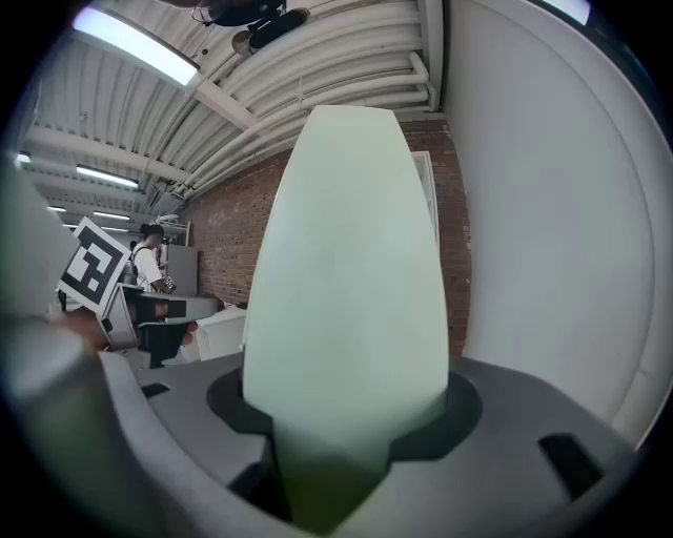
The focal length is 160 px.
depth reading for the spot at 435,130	1.0m.
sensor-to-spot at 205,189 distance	2.3m.
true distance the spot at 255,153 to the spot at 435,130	1.9m.
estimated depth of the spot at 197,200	2.4m.
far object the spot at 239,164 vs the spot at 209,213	The spot at 209,213.
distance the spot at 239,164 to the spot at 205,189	1.3m.
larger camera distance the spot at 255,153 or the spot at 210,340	The spot at 255,153.
